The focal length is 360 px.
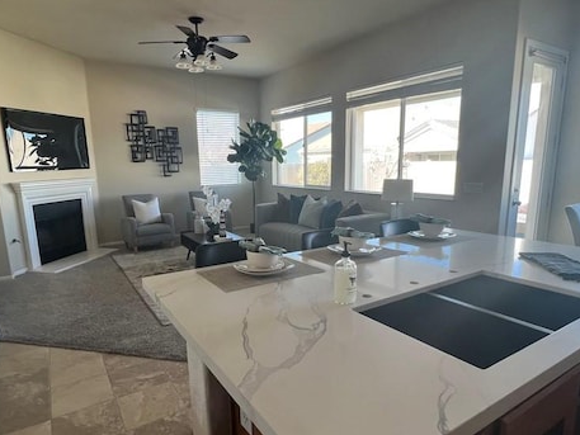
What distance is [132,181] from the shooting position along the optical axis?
6.06 metres

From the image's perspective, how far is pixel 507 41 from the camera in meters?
3.36

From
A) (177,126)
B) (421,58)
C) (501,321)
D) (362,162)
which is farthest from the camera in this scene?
(177,126)

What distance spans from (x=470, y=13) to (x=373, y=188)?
220 cm

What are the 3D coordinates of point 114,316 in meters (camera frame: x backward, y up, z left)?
(-3.16, -0.89, 1.58)

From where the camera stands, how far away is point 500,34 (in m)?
3.40

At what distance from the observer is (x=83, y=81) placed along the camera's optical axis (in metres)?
5.52

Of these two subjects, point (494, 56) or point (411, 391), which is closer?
point (411, 391)

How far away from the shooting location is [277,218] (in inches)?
226

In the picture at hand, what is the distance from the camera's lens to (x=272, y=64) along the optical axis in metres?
5.99

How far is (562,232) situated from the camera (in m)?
3.85

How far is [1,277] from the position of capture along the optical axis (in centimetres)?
421

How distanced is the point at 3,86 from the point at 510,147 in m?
5.61

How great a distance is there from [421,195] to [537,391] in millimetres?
3621

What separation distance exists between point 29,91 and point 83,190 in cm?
147

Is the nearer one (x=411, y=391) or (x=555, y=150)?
(x=411, y=391)

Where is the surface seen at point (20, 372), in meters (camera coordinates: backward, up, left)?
(-2.32, -1.04, 1.80)

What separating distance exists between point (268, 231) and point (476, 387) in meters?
4.59

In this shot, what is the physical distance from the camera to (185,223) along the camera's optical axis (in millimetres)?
6509

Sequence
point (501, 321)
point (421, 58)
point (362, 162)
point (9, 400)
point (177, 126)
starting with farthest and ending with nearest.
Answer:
point (177, 126) → point (362, 162) → point (421, 58) → point (9, 400) → point (501, 321)

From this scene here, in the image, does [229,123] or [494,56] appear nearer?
[494,56]

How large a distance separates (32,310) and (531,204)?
16.7 ft

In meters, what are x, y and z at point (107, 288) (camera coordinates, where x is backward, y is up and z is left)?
(-3.89, -0.79, 2.02)
